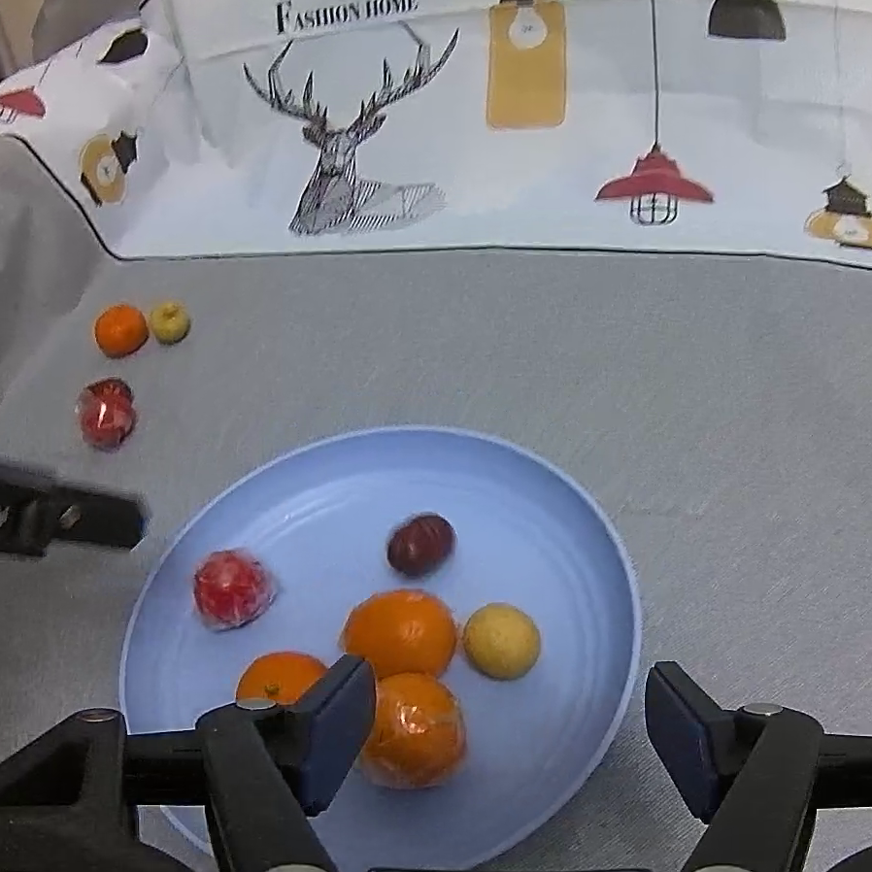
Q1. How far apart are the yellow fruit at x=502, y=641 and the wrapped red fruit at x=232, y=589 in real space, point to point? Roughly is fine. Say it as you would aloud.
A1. eleven centimetres

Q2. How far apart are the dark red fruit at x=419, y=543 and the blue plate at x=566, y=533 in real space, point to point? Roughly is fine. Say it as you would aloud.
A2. six centimetres

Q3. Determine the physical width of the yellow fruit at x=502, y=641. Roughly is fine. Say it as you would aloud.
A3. three centimetres

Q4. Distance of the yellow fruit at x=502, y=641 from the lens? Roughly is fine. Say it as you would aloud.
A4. twenty-five centimetres

